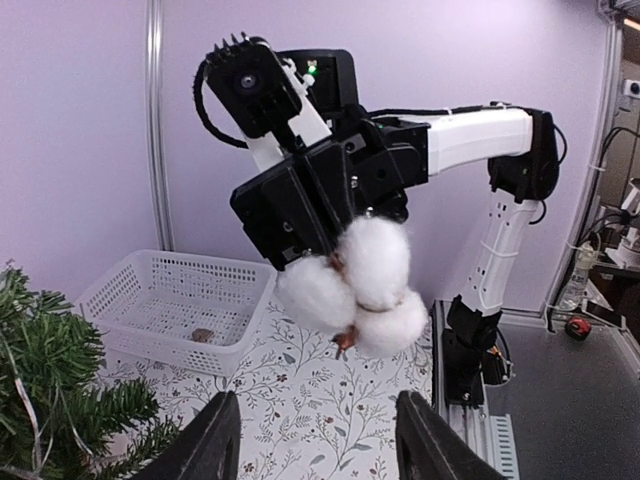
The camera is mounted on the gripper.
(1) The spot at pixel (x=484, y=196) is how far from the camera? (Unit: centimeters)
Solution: 67.1cm
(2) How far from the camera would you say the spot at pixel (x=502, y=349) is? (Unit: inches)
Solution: 23.7in
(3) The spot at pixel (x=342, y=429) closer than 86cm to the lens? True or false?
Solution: True
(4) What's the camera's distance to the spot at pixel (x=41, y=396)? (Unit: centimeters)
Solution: 13.3cm
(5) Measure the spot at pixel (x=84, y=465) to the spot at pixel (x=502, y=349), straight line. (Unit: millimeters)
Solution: 702mm
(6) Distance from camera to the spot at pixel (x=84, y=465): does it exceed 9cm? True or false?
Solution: True
